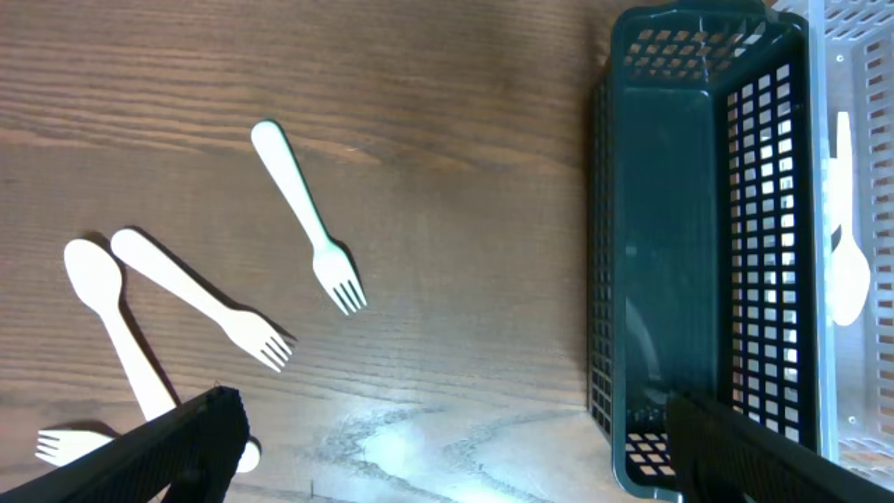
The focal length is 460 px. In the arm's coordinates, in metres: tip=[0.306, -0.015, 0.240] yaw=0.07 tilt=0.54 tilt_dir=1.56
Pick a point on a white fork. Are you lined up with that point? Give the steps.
White fork: pixel (337, 274)
Spot straight below the gripper: (431, 323)
Offset right in the image ≈ -0.071 m
Offset up in the image ≈ 0.036 m
Image right, in the arm's axes = (cos(yaw), sin(yaw)) = (cos(0.07), sin(0.07)) = (0.998, 0.070)
Image up, in the arm's axes = (-sin(yaw), cos(yaw)) = (-0.070, 0.998)
Move = offset right * image right + offset up * image up = -0.071 * (0.998, 0.070) + 0.036 * (-0.070, 0.998) = (-0.073, 0.031) m
Goal = tip + move = (0.306, -0.015) + (-0.073, 0.031) = (0.233, 0.016) m
Length of the move = sqrt((-0.073)^2 + 0.031^2) = 0.079 m
Lined up (within 0.02 m)? 0.079 >= 0.02, so no
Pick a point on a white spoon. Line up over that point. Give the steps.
White spoon: pixel (852, 278)
Spot straight below the gripper: (431, 323)
Offset right in the image ≈ 0.329 m
Offset up in the image ≈ 0.038 m
Image right, in the arm's axes = (cos(yaw), sin(yaw)) = (cos(0.07), sin(0.07)) = (0.998, 0.070)
Image up, in the arm's axes = (-sin(yaw), cos(yaw)) = (-0.070, 0.998)
Move = offset right * image right + offset up * image up = 0.329 * (0.998, 0.070) + 0.038 * (-0.070, 0.998) = (0.326, 0.061) m
Goal = tip + move = (0.306, -0.015) + (0.326, 0.061) = (0.632, 0.046) m
Length of the move = sqrt(0.326^2 + 0.061^2) = 0.332 m
Lined up before moving (within 0.02 m)? 0.332 >= 0.02, so no
